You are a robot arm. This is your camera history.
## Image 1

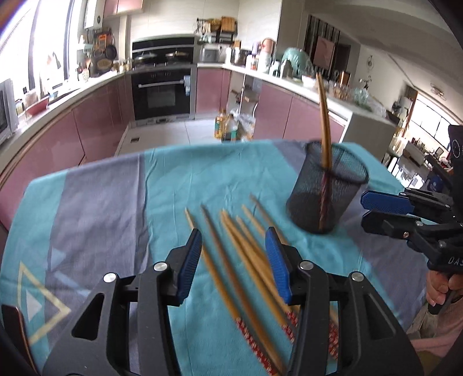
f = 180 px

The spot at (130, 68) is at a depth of 163 cm.
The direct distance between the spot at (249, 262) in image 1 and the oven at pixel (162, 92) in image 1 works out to 227 cm.
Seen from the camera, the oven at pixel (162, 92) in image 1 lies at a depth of 185 cm.
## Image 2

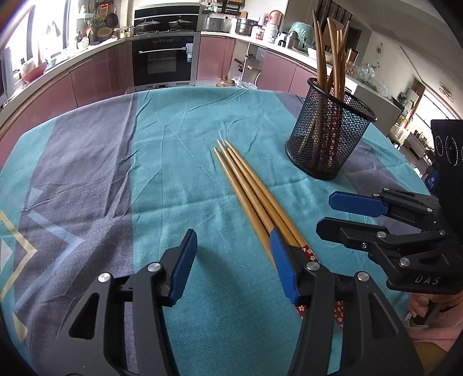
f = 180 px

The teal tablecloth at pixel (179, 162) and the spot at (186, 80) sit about 230 cm from each other.
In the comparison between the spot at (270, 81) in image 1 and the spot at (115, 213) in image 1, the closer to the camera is the spot at (115, 213) in image 1.
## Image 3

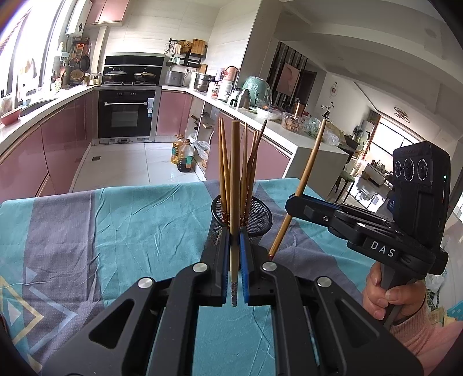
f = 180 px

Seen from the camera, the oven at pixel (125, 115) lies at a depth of 180 cm.
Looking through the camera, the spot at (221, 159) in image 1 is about 32 cm away.
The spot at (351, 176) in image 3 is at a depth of 190 cm.
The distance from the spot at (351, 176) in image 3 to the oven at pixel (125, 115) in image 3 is 296 cm.
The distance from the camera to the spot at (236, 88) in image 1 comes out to 175 cm.
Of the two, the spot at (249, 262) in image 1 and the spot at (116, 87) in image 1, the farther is the spot at (116, 87) in image 1.
